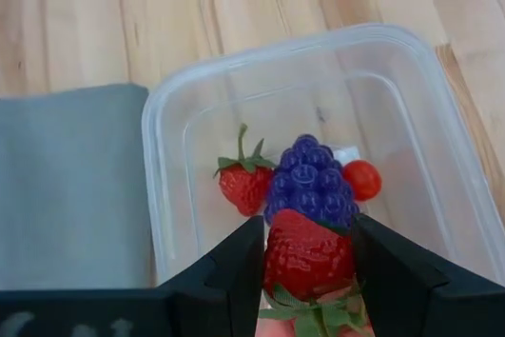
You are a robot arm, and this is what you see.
[request] Which one is closer to the lens, the red strawberry near (307, 255) or the dark purple berry near (305, 172), in this image?
[reply] Out of the red strawberry near (307, 255) and the dark purple berry near (305, 172), closest to the camera is the red strawberry.
[request] teleop here, will the dark purple berry near (305, 172) fit between the pads at 1 inch open? (Y/N)
[reply] Y.
